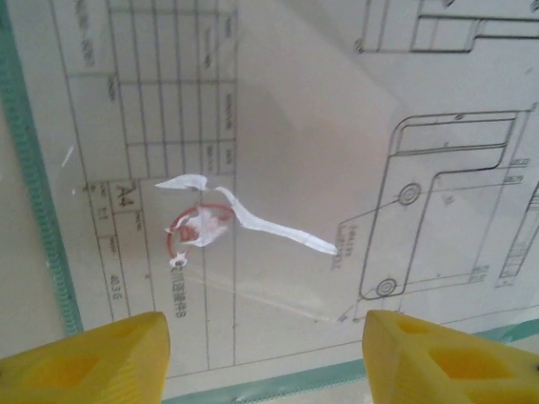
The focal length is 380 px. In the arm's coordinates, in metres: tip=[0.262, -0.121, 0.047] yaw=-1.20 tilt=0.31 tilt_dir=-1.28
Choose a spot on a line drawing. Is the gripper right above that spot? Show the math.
Line drawing: at (425, 7)
Where the gripper would land: (237, 260)
Error right in the picture ≈ 0.052 m
Error up in the picture ≈ 0.071 m
Picture right, in the arm's axes = (cos(yaw), sin(yaw)) = (cos(-1.20), sin(-1.20)) = (0.362, -0.932)
Picture up, in the arm's axes = (-sin(yaw), cos(yaw)) = (0.932, 0.362)
Move = error right * picture right + error up * picture up = 0.052 * (0.362, -0.932) + 0.071 * (0.932, 0.362) = (0.085, -0.023) m
New position = tip + move = (0.262, -0.121) + (0.085, -0.023) = (0.347, -0.144) m
Distance to move = sqrt(0.085^2 + (-0.023)^2) = 0.088 m
Lined up (within 0.02 m)? 0.088 >= 0.02, so no
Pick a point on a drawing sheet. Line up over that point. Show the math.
Drawing sheet: at (374, 104)
Where the gripper would land: (237, 260)
Error right in the picture ≈ 0.042 m
Error up in the picture ≈ 0.047 m
Picture right, in the arm's axes = (cos(yaw), sin(yaw)) = (cos(-1.20), sin(-1.20)) = (0.362, -0.932)
Picture up, in the arm's axes = (-sin(yaw), cos(yaw)) = (0.932, 0.362)
Move = error right * picture right + error up * picture up = 0.042 * (0.362, -0.932) + 0.047 * (0.932, 0.362) = (0.059, -0.022) m
New position = tip + move = (0.262, -0.121) + (0.059, -0.022) = (0.321, -0.143) m
Distance to move = sqrt(0.059^2 + (-0.022)^2) = 0.063 m
Lined up before the move (within 0.02 m)? 0.063 >= 0.02, so no
